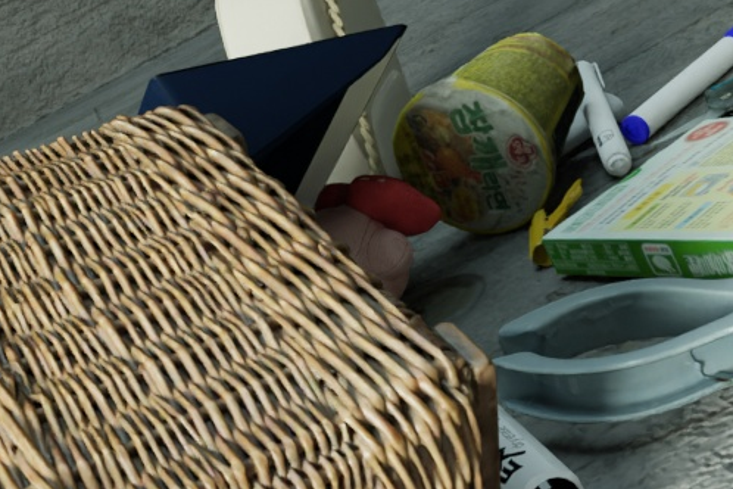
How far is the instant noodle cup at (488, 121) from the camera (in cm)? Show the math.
Opposite edges: (501, 39), (501, 233)
Real size parallel to the image plane ≈ 11.7 cm
Size in pixels = 233 − 39 = 194 px
Focal length ≈ 1350 px
Distance from the camera = focal length × real size / size in pixels = 1350 × 11.7 / 194 = 81.4 cm
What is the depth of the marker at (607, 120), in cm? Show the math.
Opposite edges: (579, 60), (623, 176)
Real size parallel to the image plane ≈ 7.7 cm
Size in pixels = √((623 − 579)² + (176 − 60)²) = 124 px
Distance from the camera = focal length × real size / size in pixels = 1350 × 7.7 / 124 = 83.8 cm
